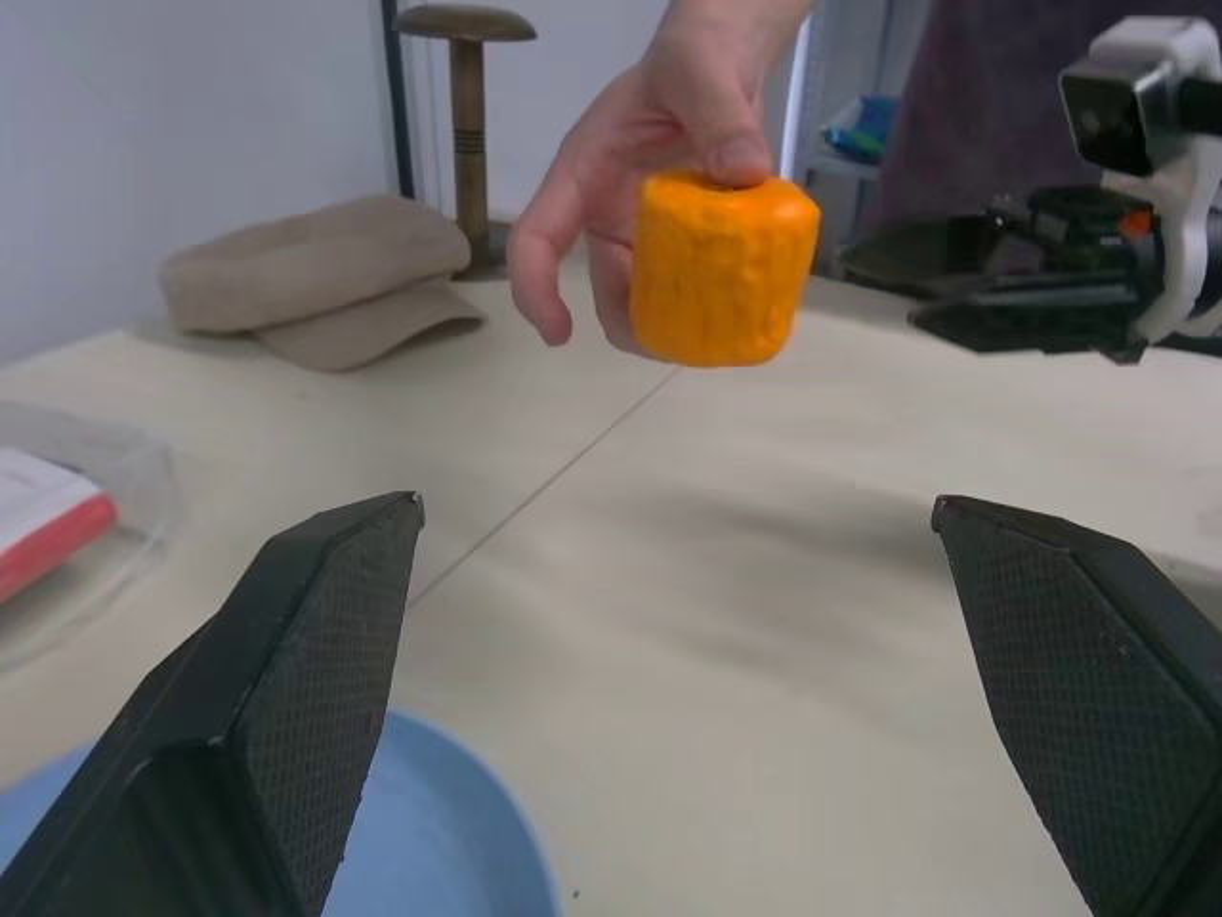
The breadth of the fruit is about 0.053 meters.
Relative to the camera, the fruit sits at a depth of 0.222 meters.
